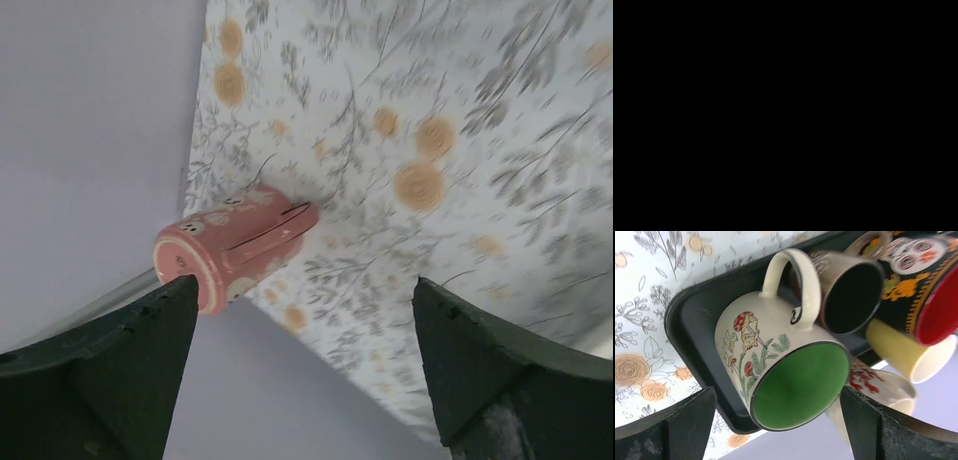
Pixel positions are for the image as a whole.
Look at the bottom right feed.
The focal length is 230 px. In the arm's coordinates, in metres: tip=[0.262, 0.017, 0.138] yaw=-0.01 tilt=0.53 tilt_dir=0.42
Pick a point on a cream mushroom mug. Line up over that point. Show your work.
Cream mushroom mug: at (764, 354)
Where the gripper would land: (750, 353)
Offset right in the picture: about 0.008 m
Offset up in the picture: about 0.002 m
Picture right, in the arm's axes = (cos(yaw), sin(yaw)) = (cos(-0.01), sin(-0.01)) = (1.000, -0.010)
Picture up, in the arm's axes = (-sin(yaw), cos(yaw)) = (0.010, 1.000)
Move = offset right * picture right + offset up * picture up = 0.008 * (1.000, -0.010) + 0.002 * (0.010, 1.000) = (0.008, 0.002) m
Goal = tip + move = (0.262, 0.017) + (0.008, 0.002) = (0.270, 0.019) m
Length of the move = sqrt(0.008^2 + 0.002^2) = 0.008 m
Lined up already (within 0.02 m)? 0.008 < 0.02, so yes
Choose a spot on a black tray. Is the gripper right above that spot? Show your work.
Black tray: at (692, 322)
Where the gripper would land: (750, 353)
Offset right in the picture: about -0.030 m
Offset up in the picture: about -0.005 m, after correcting for the viewing angle (in raw pixels, the point is above the landing spot)
Picture right, in the arm's axes = (cos(yaw), sin(yaw)) = (cos(-0.01), sin(-0.01)) = (1.000, -0.010)
Picture up, in the arm's axes = (-sin(yaw), cos(yaw)) = (0.010, 1.000)
Move = offset right * picture right + offset up * picture up = -0.030 * (1.000, -0.010) + (-0.005) * (0.010, 1.000) = (-0.030, -0.005) m
Goal = tip + move = (0.262, 0.017) + (-0.030, -0.005) = (0.232, 0.012) m
Length of the move = sqrt((-0.030)^2 + (-0.005)^2) = 0.030 m
Lined up (within 0.02 m)? 0.030 >= 0.02, so no
